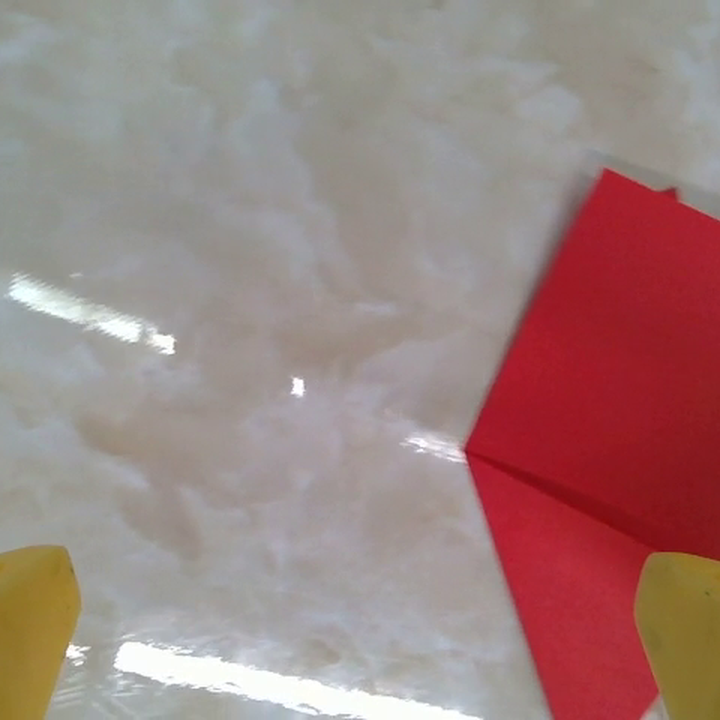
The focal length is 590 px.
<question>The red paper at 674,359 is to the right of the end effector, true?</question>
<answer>yes</answer>
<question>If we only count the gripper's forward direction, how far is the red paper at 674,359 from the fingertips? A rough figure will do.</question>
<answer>0.11 metres</answer>
